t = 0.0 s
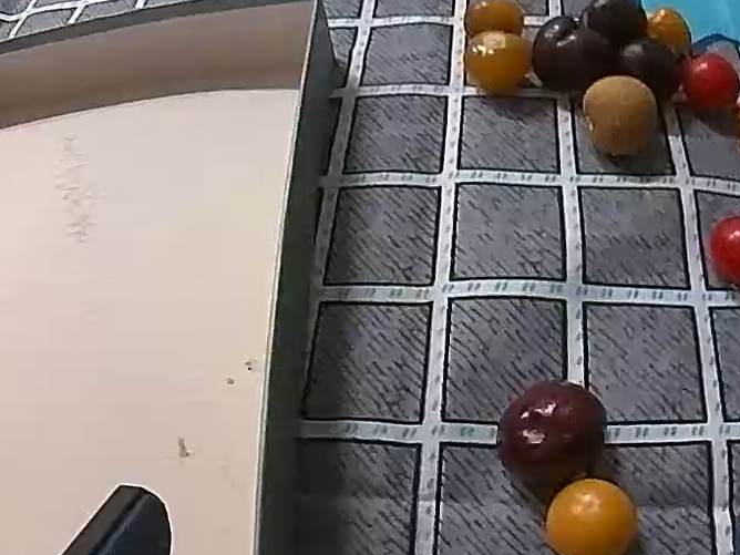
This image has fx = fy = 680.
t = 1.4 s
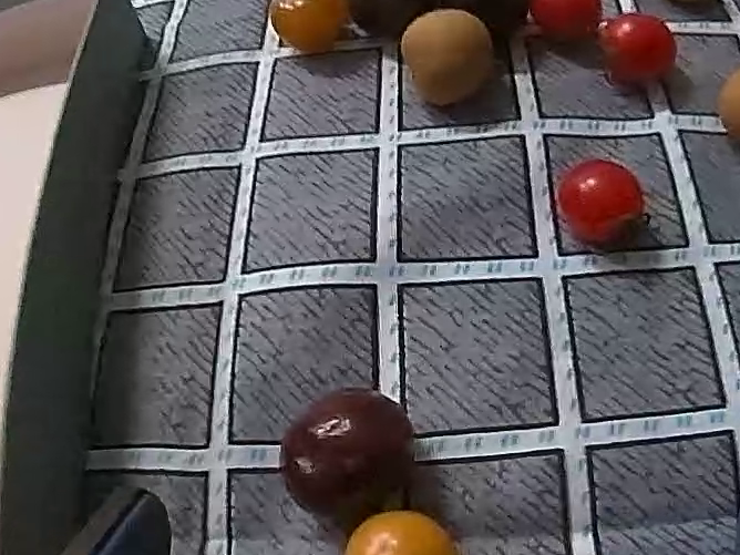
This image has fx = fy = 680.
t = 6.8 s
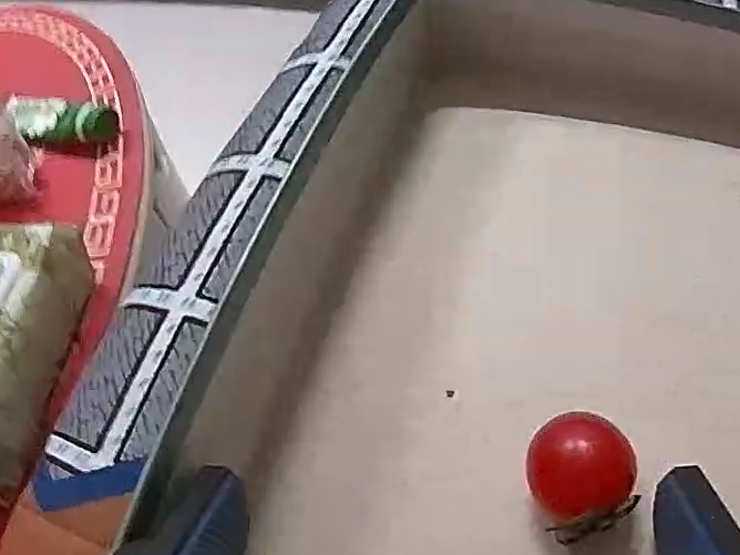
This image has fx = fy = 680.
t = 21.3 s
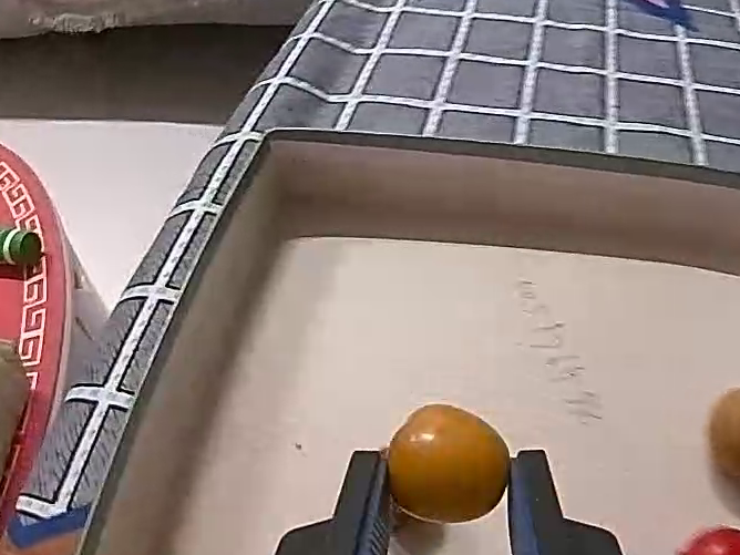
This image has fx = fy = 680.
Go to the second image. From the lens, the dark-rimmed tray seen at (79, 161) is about 6.0 inches away.
